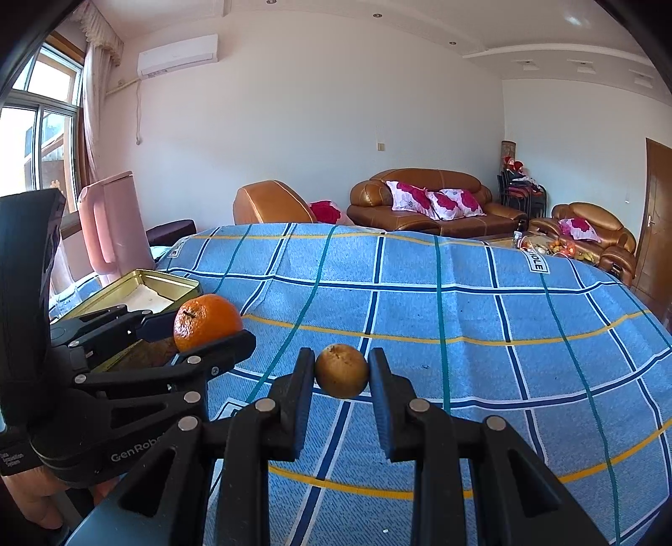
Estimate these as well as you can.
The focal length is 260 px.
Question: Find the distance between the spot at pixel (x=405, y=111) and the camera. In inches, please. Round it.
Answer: 95 in.

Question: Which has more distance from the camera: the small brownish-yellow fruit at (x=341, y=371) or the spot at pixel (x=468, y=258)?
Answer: The spot at pixel (x=468, y=258).

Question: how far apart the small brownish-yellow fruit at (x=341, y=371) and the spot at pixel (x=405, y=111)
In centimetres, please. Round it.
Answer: 323 cm.

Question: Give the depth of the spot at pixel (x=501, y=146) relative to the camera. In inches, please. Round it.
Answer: 124 in.

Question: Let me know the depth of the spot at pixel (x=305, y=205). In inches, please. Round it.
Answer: 51 in.

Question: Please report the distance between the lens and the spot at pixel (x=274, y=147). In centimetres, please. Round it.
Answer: 215 cm.

